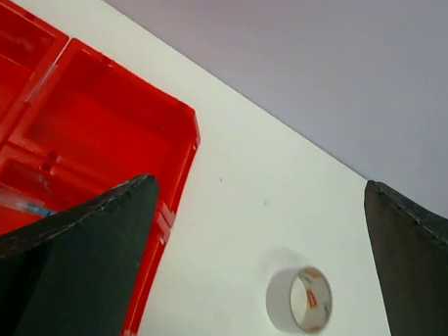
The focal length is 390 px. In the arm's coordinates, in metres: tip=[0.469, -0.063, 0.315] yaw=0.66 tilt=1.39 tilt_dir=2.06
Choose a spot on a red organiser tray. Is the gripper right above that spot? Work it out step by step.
Red organiser tray: pixel (60, 124)
Going straight down, the gripper lands at: (37, 263)
Offset right in the picture ≈ -0.013 m (as if seen from straight overhead; perspective puts the point's pixel right of the landing spot)
Offset up in the picture ≈ 0.138 m
Picture right, in the arm's axes = (cos(yaw), sin(yaw)) = (cos(0.66), sin(0.66)) = (0.790, 0.613)
Picture up, in the arm's axes = (-sin(yaw), cos(yaw)) = (-0.613, 0.790)
Move = offset right · picture right + offset up · picture up = -0.013 · (0.790, 0.613) + 0.138 · (-0.613, 0.790) = (-0.095, 0.101) m
New position = tip + move = (0.469, -0.063) + (-0.095, 0.101) = (0.374, 0.038) m
Distance to move = √((-0.095)² + 0.101²) = 0.139 m
Lined up (within 0.02 m)? 0.139 ≥ 0.02, so no
